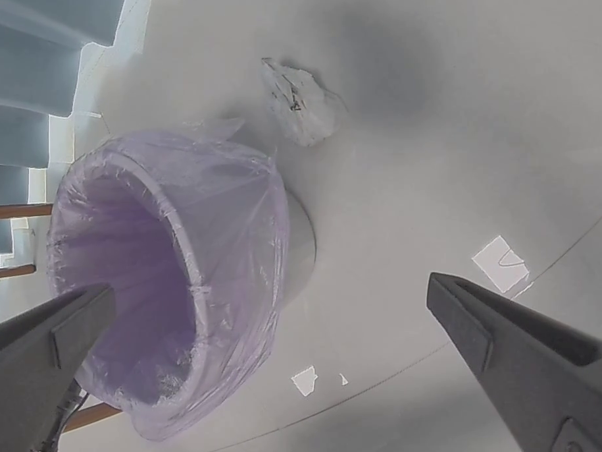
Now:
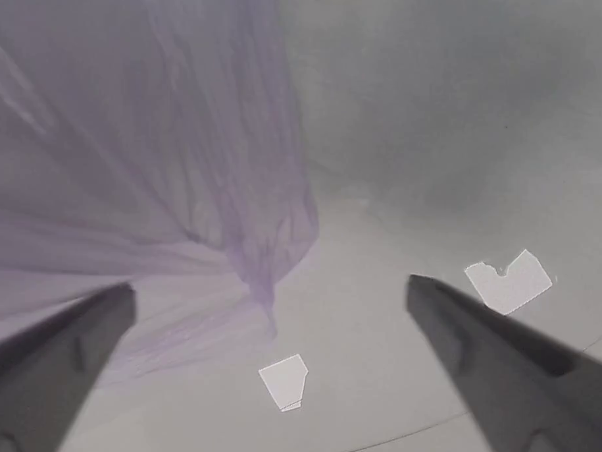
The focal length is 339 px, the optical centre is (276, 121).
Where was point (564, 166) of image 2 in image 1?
[442, 246]
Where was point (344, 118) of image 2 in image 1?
[332, 225]
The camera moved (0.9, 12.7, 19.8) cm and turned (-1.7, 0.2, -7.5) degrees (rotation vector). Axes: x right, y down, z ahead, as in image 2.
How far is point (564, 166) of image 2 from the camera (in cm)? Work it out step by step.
In image 1: (442, 246)
Lens distortion: too large to triangulate
Depth ≈ 14.9 cm
